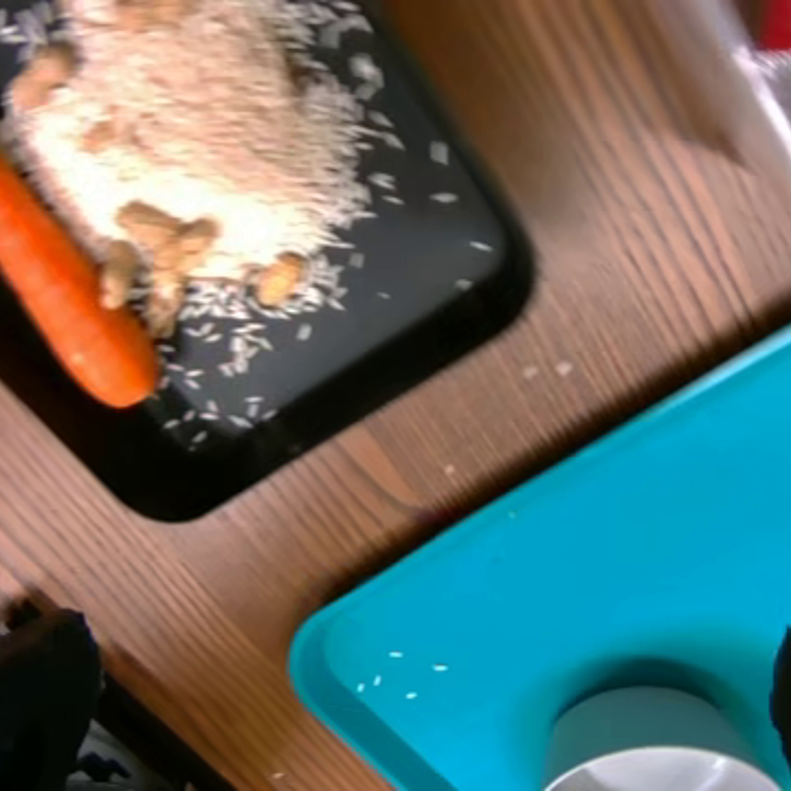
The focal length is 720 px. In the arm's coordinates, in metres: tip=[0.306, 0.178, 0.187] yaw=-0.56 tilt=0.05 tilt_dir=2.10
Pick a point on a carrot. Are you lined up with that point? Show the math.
Carrot: at (95, 337)
Going straight down, the gripper lands at: (460, 274)
Offset right in the image ≈ -0.132 m
Offset up in the image ≈ -0.019 m
Image right, in the arm's axes = (cos(yaw), sin(yaw)) = (cos(-0.56), sin(-0.56)) = (0.847, -0.531)
Image up, in the arm's axes = (-sin(yaw), cos(yaw)) = (0.531, 0.847)
Move = offset right × image right + offset up × image up = -0.132 × (0.847, -0.531) + (-0.019) × (0.531, 0.847) = (-0.122, 0.054) m
Target = tip + move = (0.306, 0.178) + (-0.122, 0.054) = (0.184, 0.232) m
Distance to move = √((-0.122)² + 0.054²) = 0.133 m
Lined up (within 0.02 m)? 0.133 ≥ 0.02, so no
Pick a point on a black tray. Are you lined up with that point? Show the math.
Black tray: at (431, 295)
Going straight down, the gripper lands at: (460, 274)
Offset right in the image ≈ -0.011 m
Offset up in the image ≈ -0.009 m
Image right, in the arm's axes = (cos(yaw), sin(yaw)) = (cos(-0.56), sin(-0.56)) = (0.847, -0.531)
Image up, in the arm's axes = (-sin(yaw), cos(yaw)) = (0.531, 0.847)
Move = offset right × image right + offset up × image up = -0.011 × (0.847, -0.531) + (-0.009) × (0.531, 0.847) = (-0.014, -0.002) m
Target = tip + move = (0.306, 0.178) + (-0.014, -0.002) = (0.292, 0.176) m
Distance to move = √((-0.014)² + (-0.002)²) = 0.014 m
Lined up (within 0.02 m)? 0.014 < 0.02, so yes
